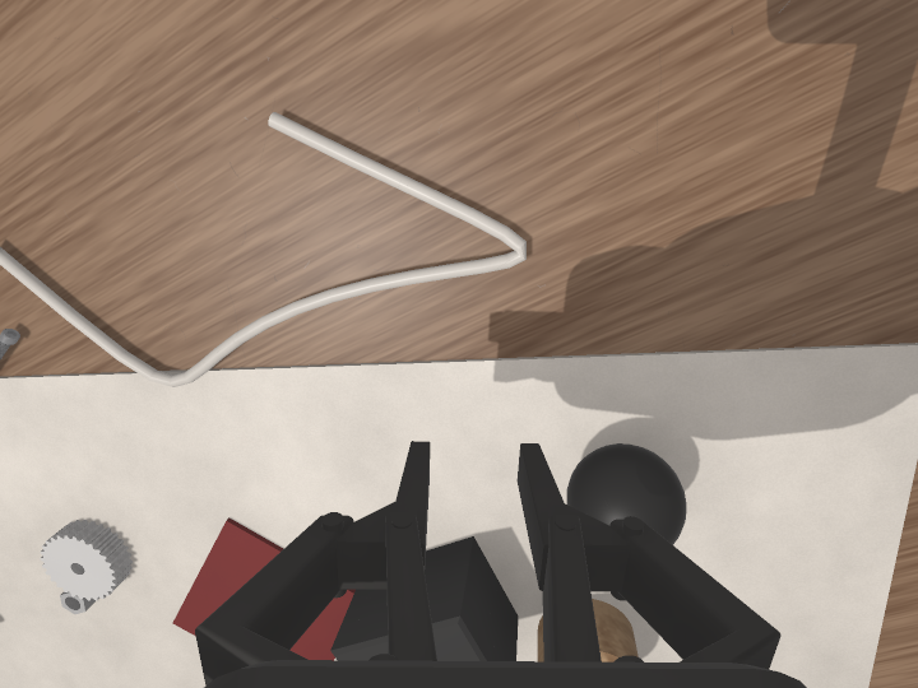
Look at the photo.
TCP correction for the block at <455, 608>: 5 millimetres left; 70 millimetres down
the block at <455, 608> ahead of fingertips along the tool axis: 12 millimetres
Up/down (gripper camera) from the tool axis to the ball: down
